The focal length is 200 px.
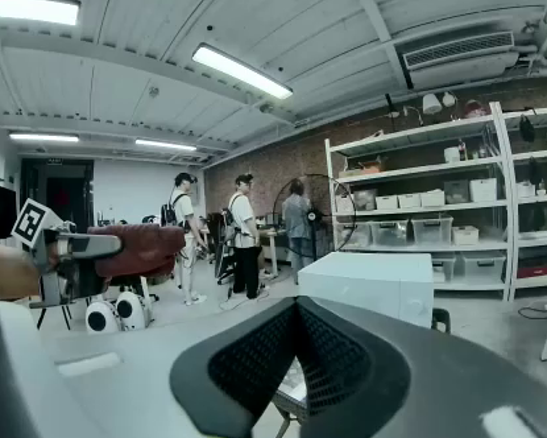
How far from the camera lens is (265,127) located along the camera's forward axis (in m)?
4.107

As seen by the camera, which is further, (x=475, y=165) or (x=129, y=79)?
(x=129, y=79)

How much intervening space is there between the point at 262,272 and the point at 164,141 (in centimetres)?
319.4

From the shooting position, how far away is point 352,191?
2807 millimetres

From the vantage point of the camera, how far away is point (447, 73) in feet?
4.697

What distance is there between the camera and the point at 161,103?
273.5 centimetres

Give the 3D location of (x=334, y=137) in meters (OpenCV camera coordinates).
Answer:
(0.992, -1.347, 3.025)

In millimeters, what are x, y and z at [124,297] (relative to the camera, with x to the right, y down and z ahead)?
(-1553, 829, 1805)

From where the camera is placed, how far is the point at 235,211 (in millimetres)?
2558

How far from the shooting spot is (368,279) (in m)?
0.556

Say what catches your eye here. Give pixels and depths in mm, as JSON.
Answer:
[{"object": "microwave", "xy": [369, 284], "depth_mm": 553}, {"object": "cloth", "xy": [136, 248], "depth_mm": 286}]

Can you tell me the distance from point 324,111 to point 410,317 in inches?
138.31

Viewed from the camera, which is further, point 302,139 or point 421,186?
point 302,139

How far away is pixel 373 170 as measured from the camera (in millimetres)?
2102

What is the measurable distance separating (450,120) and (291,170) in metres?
2.713

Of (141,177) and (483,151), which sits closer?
(483,151)

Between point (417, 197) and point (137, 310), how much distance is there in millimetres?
3123

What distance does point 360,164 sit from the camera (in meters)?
2.392
